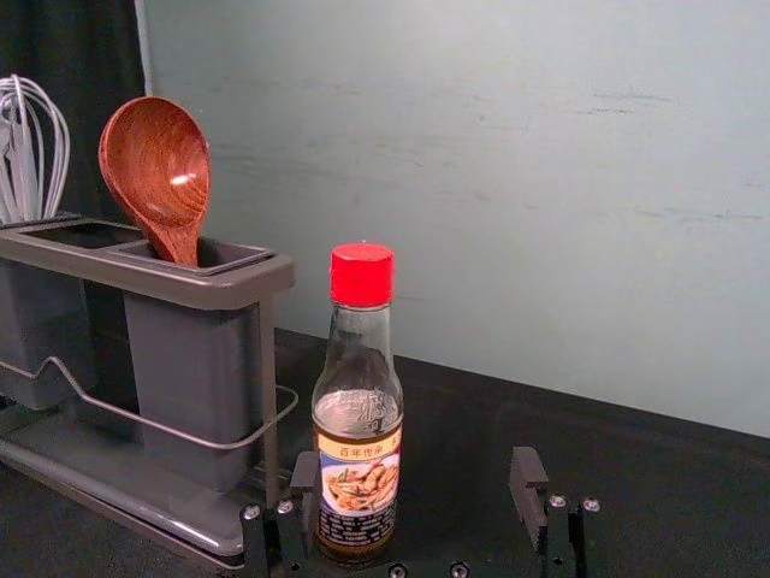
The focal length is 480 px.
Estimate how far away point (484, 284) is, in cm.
76.2
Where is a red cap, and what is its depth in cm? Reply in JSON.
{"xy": [362, 271], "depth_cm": 20.6}
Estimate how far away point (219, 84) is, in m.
0.83
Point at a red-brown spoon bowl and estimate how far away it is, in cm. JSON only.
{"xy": [153, 147], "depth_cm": 24.3}
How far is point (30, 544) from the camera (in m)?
0.26
